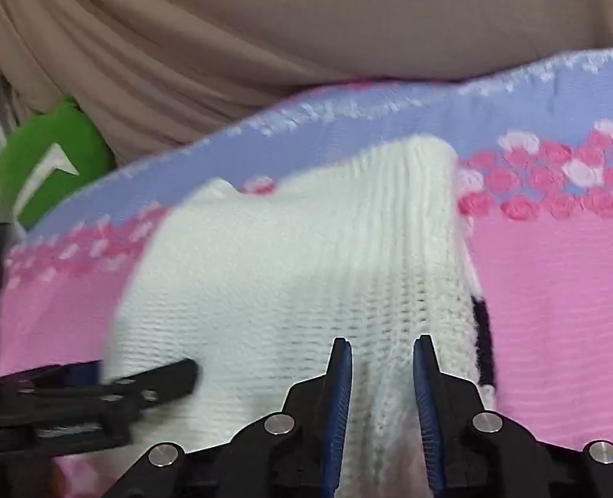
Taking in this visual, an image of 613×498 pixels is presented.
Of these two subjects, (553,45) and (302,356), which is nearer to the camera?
(302,356)

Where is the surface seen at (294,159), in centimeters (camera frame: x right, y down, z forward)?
(-1.6, -10.3, 43.9)

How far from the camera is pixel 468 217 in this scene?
0.270 m

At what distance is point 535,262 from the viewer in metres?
0.217

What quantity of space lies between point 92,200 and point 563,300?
740mm

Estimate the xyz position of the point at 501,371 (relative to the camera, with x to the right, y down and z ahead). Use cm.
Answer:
(10.2, 6.8, 18.0)

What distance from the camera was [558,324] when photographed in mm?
181

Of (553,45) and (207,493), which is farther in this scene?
(553,45)

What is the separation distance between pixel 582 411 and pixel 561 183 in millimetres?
186

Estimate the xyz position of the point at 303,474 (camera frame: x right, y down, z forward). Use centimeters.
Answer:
(-0.3, 4.6, 6.9)

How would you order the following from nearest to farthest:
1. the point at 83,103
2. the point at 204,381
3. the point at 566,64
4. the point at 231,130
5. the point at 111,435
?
the point at 111,435
the point at 204,381
the point at 566,64
the point at 231,130
the point at 83,103

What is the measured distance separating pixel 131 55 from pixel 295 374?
70.6 centimetres

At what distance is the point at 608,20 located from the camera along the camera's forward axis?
0.964ft

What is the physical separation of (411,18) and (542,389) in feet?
1.506

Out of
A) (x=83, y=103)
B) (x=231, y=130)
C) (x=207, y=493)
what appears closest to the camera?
(x=207, y=493)

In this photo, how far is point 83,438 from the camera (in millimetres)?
127

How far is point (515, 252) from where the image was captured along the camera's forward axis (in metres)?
0.229

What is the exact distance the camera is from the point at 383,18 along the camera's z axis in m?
0.436

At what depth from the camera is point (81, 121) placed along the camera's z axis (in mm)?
793

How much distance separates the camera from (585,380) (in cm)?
15.1

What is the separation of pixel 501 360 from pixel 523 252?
8.2 cm

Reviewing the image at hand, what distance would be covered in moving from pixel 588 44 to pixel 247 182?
1.557ft
